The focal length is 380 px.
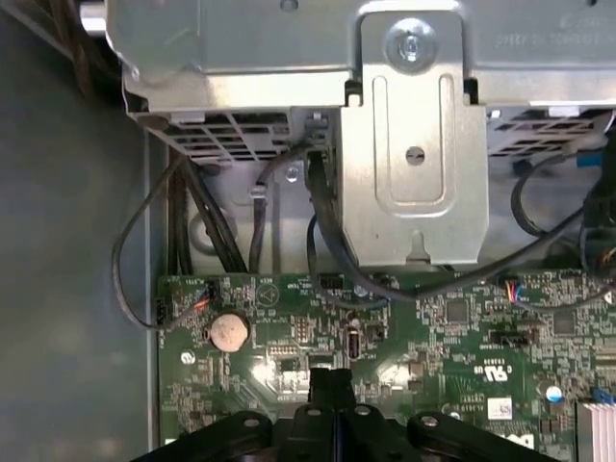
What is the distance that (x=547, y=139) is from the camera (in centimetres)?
17.5

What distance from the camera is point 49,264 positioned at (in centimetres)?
12.4

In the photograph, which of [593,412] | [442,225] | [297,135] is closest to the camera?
[442,225]

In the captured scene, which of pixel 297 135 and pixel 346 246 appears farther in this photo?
pixel 297 135

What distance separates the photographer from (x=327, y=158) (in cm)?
14.6

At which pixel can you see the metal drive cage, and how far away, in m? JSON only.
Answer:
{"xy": [414, 144], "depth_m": 0.125}

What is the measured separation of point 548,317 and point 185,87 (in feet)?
0.69

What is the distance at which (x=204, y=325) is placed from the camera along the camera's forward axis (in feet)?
0.67

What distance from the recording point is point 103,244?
15.9 centimetres

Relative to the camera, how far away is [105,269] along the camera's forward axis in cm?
16.0

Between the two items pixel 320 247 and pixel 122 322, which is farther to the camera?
pixel 320 247

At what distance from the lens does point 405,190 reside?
0.410ft

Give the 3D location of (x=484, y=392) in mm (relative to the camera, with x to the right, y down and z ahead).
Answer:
(97, 85, 205)

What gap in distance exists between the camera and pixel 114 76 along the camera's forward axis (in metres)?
0.14

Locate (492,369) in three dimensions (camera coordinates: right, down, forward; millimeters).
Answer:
(101, 72, 205)

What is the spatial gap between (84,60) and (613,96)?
0.18 m

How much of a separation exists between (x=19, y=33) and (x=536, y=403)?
0.28 metres

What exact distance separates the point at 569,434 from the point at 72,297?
0.25m
